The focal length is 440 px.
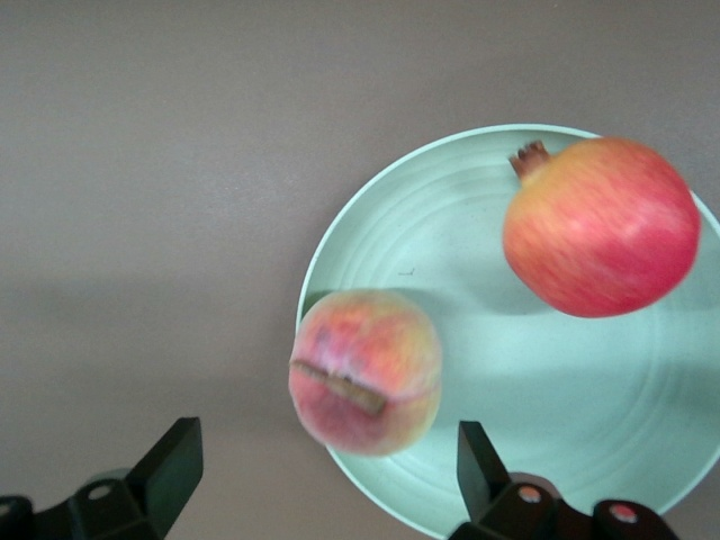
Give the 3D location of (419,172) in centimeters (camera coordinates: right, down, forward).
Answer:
(3.0, -5.3, 23.5)

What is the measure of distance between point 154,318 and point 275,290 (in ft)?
0.281

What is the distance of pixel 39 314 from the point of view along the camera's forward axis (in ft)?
0.974

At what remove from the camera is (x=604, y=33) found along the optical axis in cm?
22.8

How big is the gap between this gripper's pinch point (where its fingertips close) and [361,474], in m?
0.107

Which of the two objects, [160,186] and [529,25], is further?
[160,186]

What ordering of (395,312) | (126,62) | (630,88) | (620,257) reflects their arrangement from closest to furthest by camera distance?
(620,257) < (395,312) < (630,88) < (126,62)

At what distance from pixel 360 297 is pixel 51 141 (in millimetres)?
235

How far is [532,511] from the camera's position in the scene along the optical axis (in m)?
0.098

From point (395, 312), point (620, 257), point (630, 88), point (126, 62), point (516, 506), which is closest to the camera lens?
point (516, 506)

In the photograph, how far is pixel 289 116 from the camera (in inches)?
10.12

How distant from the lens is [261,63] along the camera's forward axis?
25.6cm

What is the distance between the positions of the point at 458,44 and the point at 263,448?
271 millimetres

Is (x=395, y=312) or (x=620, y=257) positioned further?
(x=395, y=312)

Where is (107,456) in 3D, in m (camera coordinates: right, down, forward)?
(-0.178, 0.129, 0.300)

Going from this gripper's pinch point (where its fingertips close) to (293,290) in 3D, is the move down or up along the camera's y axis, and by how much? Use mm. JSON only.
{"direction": "up", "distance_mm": 48}

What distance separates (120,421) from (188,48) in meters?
0.248

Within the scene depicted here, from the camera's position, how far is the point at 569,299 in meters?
0.181

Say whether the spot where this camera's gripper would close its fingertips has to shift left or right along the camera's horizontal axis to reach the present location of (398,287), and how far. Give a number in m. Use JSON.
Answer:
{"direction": "right", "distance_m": 0.032}

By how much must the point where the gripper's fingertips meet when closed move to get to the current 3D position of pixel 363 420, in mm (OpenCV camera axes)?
(11, 7, 31)

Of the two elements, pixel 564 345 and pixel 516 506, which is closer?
pixel 516 506

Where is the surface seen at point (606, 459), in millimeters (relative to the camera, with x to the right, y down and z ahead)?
(136, 105, 240)

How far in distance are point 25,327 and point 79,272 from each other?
60mm

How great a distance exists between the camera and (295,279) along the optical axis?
267mm

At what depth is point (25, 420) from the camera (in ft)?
1.007

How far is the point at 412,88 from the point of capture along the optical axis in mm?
245

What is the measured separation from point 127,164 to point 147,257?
2.36 inches
